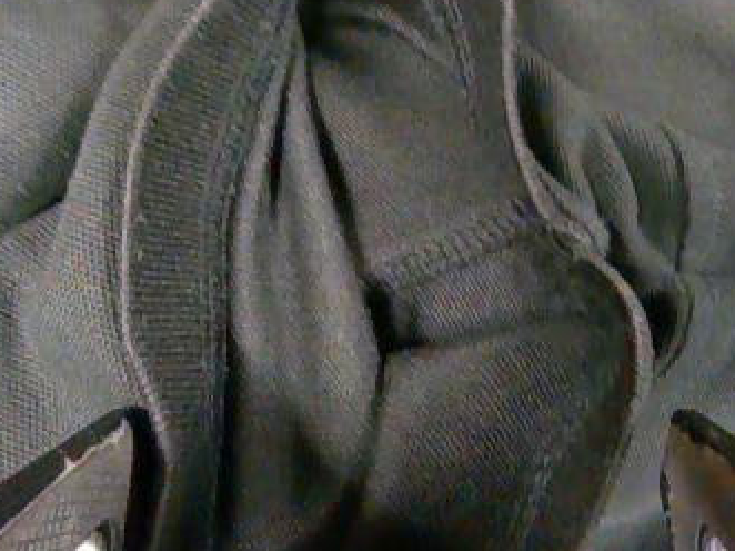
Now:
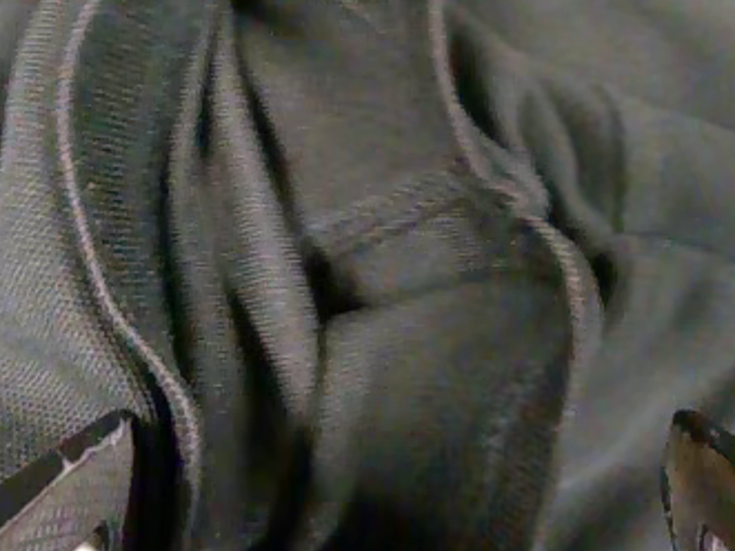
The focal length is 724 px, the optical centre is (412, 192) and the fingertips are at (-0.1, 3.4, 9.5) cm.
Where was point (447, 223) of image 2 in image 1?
[509, 258]
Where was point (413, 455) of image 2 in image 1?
[461, 492]
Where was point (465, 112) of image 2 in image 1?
[531, 152]
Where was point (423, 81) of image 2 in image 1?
[491, 121]
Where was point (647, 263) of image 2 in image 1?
[707, 303]
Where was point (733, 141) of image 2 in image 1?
out of view
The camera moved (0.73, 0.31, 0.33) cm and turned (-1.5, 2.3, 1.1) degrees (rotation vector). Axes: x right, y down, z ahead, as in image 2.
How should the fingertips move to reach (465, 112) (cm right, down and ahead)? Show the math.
Match in image 1: (531, 152)
Lens distortion: small
Without the rotation = (531, 152) rotated by (1.5, -2.3, -1.1) degrees = (501, 131)
Disparity in x = 501 - 465 = 36 px
Pixels from centre = 501 - 412 = 89 px
Depth = (focal length × move right - pixels from centre × move ahead) / disparity = (724 × 0.73 - 89 × 0.33) / 36 = (528.52 - 29.37) / 36 = 499.15 / 36 = 13.9 cm
Right of the camera = (x - centre x) × depth / focal length = (465 - 412) × 13.9 / 724 = 1.0 cm
Down from the camera = (y - centre y) × depth / focal length = (112 - 192) × 13.9 / 724 = -1.5 cm
Offset = (right, down, depth) - fingertips = (1.0, -1.5, 13.9) - (-0.1, 3.4, 9.5) = (1.1, -4.9, 4.4) cm
Would the fingertips close on that exact spot? no
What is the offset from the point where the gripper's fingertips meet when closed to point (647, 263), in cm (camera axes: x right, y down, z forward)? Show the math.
Match in image 1: (707, 303)
Lens distortion: small
Without the rotation = (707, 303) rotated by (1.5, -2.3, -1.1) degrees = (675, 277)
Disparity in x = 675 - 647 = 28 px
Pixels from centre = 675 - 412 = 263 px
Depth = (focal length × move right - pixels from centre × move ahead) / disparity = (724 × 0.73 - 263 × 0.33) / 28 = (528.52 - 86.79) / 28 = 441.73 / 28 = 15.8 cm
Right of the camera = (x - centre x) × depth / focal length = (647 - 412) × 15.8 / 724 = 5.1 cm
Down from the camera = (y - centre y) × depth / focal length = (263 - 192) × 15.8 / 724 = 1.5 cm
Offset = (right, down, depth) - fingertips = (5.1, 1.5, 15.8) - (-0.1, 3.4, 9.5) = (5.2, -1.9, 6.3) cm
Would the fingertips close on that exact spot? no
